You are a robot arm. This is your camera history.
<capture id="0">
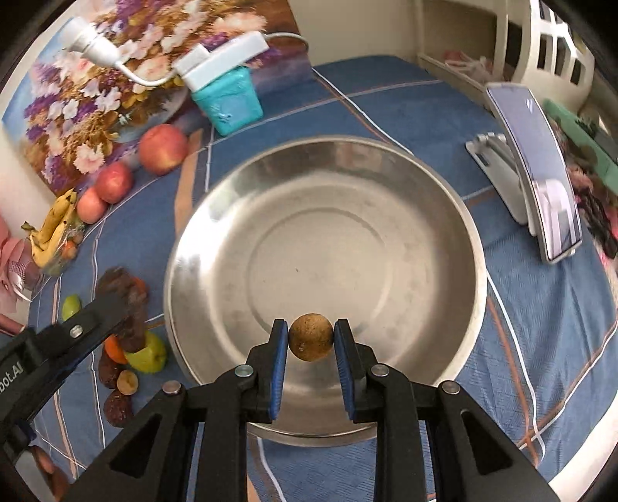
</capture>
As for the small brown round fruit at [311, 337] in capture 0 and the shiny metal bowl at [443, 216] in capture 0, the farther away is the shiny metal bowl.
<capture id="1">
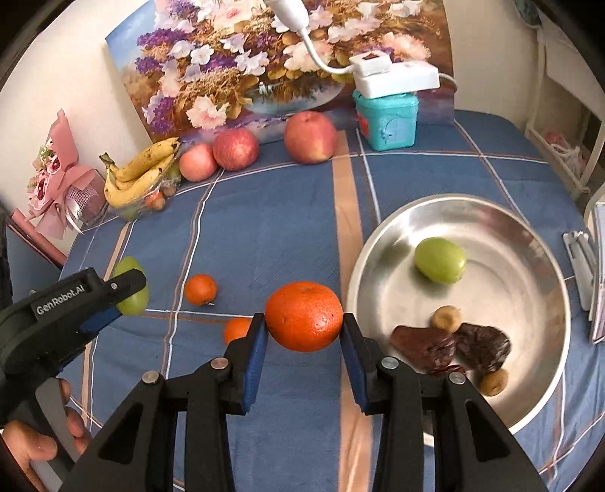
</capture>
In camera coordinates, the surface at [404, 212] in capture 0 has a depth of 17.7 centimetres.
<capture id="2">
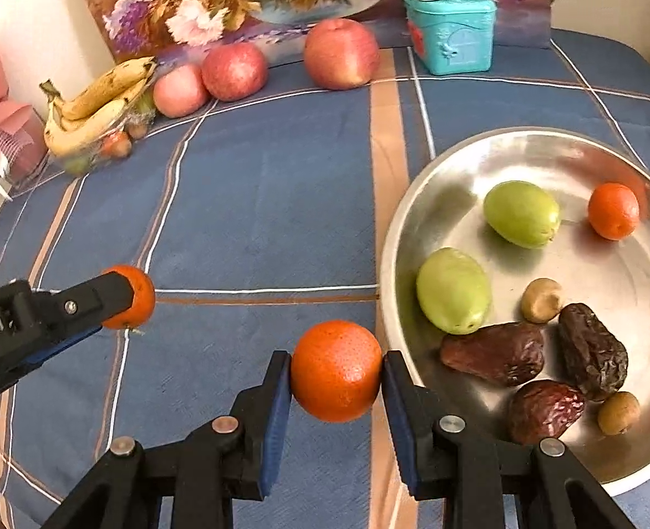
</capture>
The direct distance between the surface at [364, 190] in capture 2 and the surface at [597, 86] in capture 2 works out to 31.0 centimetres.
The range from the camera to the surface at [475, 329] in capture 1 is 14.3 centimetres.
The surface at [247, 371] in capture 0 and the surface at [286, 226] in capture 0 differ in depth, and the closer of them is the surface at [247, 371] in capture 0.
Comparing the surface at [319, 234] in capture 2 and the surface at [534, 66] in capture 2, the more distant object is the surface at [534, 66] in capture 2.
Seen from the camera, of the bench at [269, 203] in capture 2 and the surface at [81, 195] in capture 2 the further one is the surface at [81, 195] in capture 2.
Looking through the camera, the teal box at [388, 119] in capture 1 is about 25.3 centimetres away.
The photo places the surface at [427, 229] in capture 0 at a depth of 16.3 centimetres.
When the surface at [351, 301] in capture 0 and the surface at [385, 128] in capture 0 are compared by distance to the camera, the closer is the surface at [351, 301] in capture 0.
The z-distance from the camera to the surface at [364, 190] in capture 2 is 24.0 centimetres.
